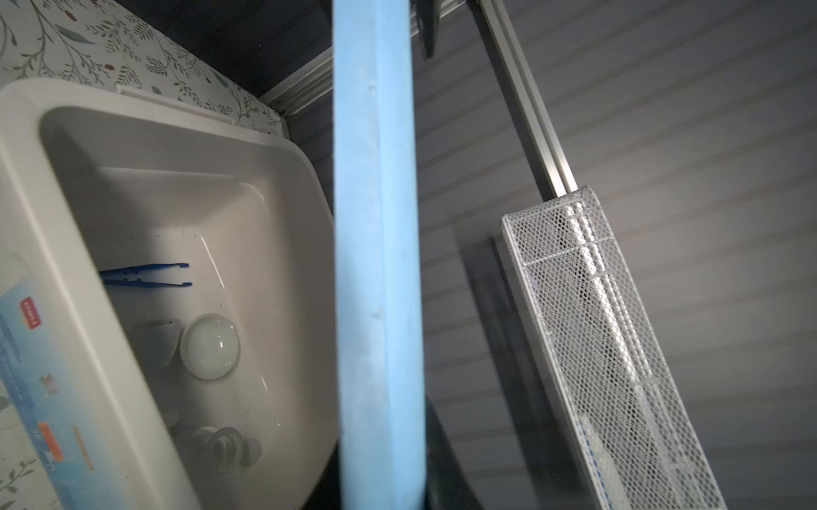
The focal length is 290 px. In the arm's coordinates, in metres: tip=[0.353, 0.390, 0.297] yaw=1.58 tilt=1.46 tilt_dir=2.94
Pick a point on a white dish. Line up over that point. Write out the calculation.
White dish: at (210, 345)
Going straight down, the gripper lands at: (165, 464)
Offset right in the picture ≈ 0.078 m
Offset up in the picture ≈ 0.144 m
Picture right, in the arm's axes = (cos(yaw), sin(yaw)) = (cos(1.58), sin(1.58)) = (-0.009, 1.000)
Picture up, in the arm's axes = (-sin(yaw), cos(yaw)) = (-1.000, -0.009)
Move = offset right × picture right + offset up × picture up = 0.078 × (-0.009, 1.000) + 0.144 × (-1.000, -0.009) = (-0.145, 0.077) m
New position = tip + move = (0.353, 0.390) + (-0.145, 0.077) = (0.208, 0.467) m
Distance to move = √((-0.145)² + 0.077²) = 0.164 m
Lined up to begin with (within 0.02 m)? 0.164 ≥ 0.02, so no
